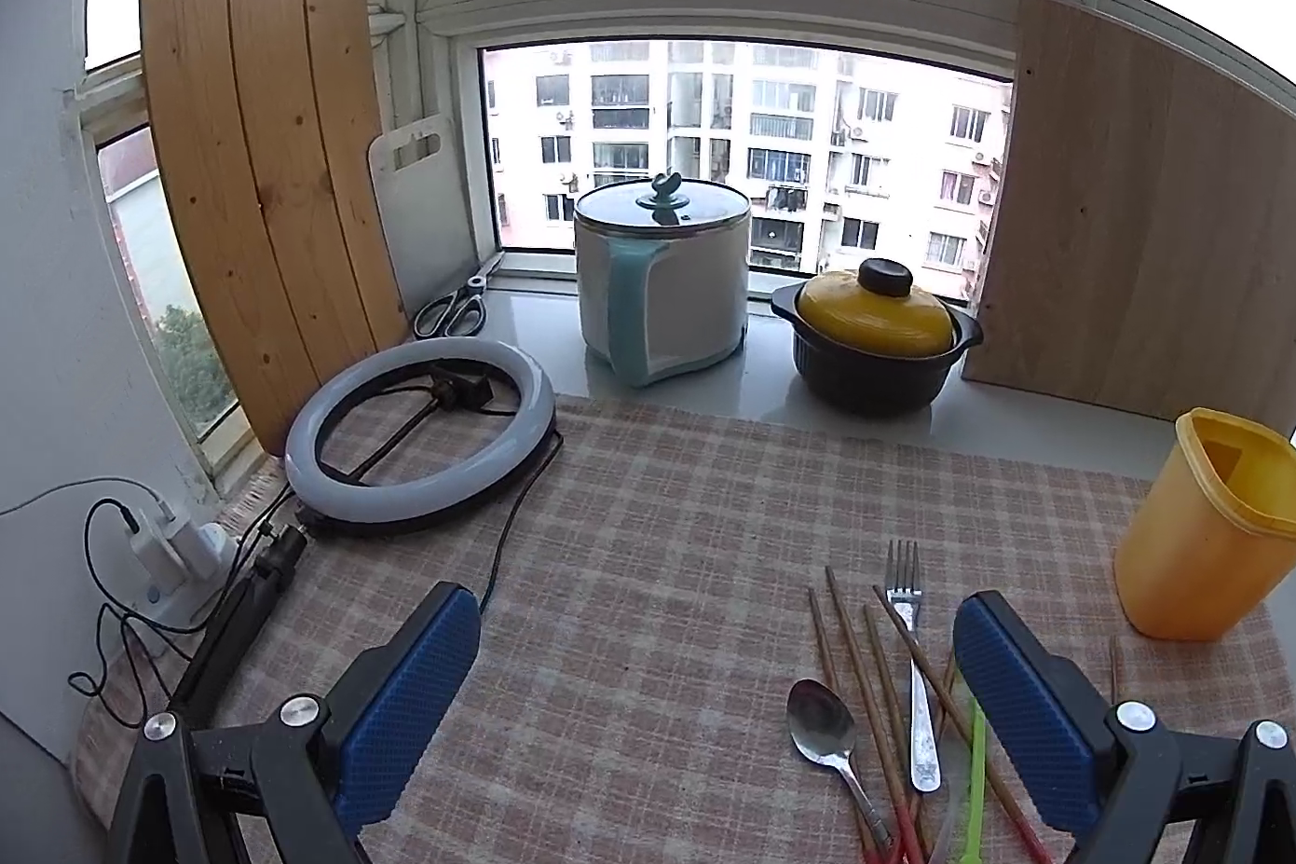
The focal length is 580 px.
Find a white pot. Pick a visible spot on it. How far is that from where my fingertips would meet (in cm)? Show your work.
Where the fingertips would meet: at (709, 578), depth: about 13.1 cm
White pot: at (662, 277), depth: about 46.8 cm
Forward = object depth - fingertip depth = 46.8 - 13.1 = 33.7 cm
Right of the fingertips: about -3.9 cm
Down from the fingertips: about -16.1 cm
Distance = sqrt(forward^2 + right^2 + down^2) = sqrt(33.7^2 + (-3.9)^2 + (-16.1)^2) = 37.6 cm
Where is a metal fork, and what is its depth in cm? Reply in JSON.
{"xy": [912, 659], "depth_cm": 31.2}
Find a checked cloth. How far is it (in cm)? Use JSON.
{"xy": [615, 586], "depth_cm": 36.1}
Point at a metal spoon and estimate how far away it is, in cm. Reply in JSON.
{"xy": [825, 729], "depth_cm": 27.5}
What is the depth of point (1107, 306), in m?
0.492
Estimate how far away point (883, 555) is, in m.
0.387
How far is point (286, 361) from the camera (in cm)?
42.4
